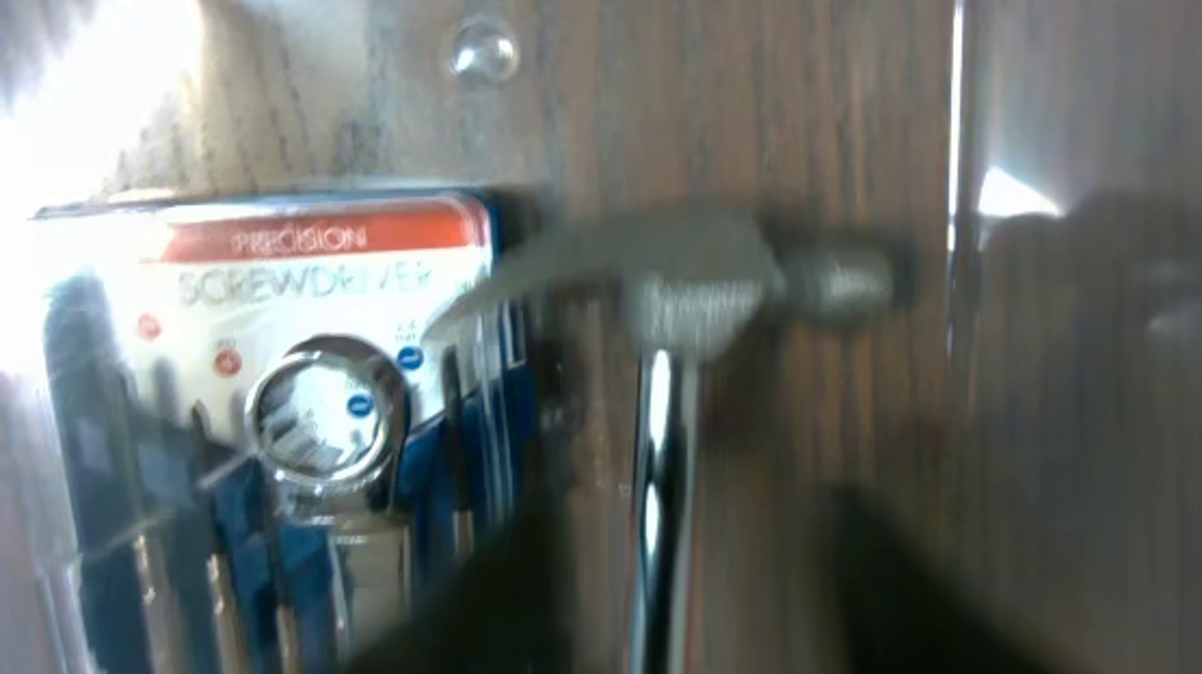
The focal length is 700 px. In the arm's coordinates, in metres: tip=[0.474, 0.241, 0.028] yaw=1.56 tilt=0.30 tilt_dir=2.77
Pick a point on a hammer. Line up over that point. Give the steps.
Hammer: at (714, 292)
Where the gripper would land: (669, 464)
Offset right in the image ≈ 0.006 m
Offset up in the image ≈ 0.032 m
Image right, in the arm's axes = (cos(yaw), sin(yaw)) = (cos(1.56), sin(1.56)) = (0.011, 1.000)
Image up, in the arm's axes = (-sin(yaw), cos(yaw)) = (-1.000, 0.011)
Move = offset right × image right + offset up × image up = 0.006 × (0.011, 1.000) + 0.032 × (-1.000, 0.011) = (-0.032, 0.006) m
New position = tip + move = (0.474, 0.241) + (-0.032, 0.006) = (0.442, 0.247) m
Length of the move = √((-0.032)² + 0.006²) = 0.033 m
Lined up before the move (within 0.02 m)? 0.033 ≥ 0.02, so no
